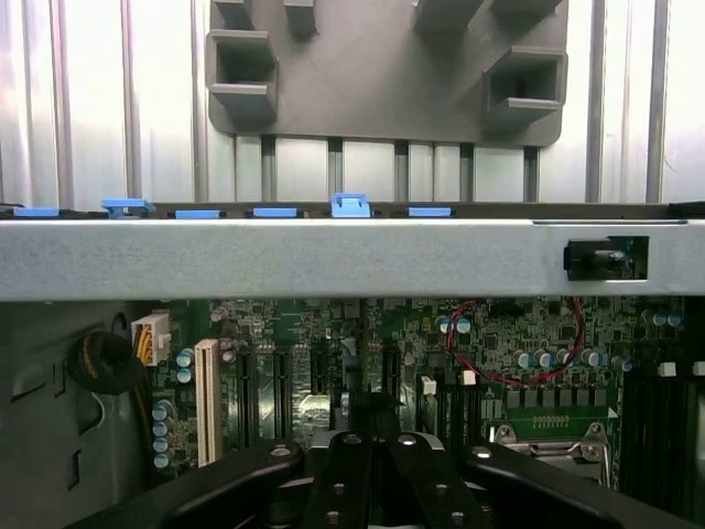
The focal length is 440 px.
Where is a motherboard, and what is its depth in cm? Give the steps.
Pixel: (288, 352)
Edges: (152, 388), (621, 393)
Size in pixels = sqrt((621 - 152)^2 + (393 - 388)^2) = 469 px
Actual size ≈ 27.3 cm
Distance = focal length * actual size / size in pixels = 440 * 27.3 / 469 = 25.6 cm
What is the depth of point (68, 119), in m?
0.25
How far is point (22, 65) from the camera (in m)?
0.25
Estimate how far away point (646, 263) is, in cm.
9.7
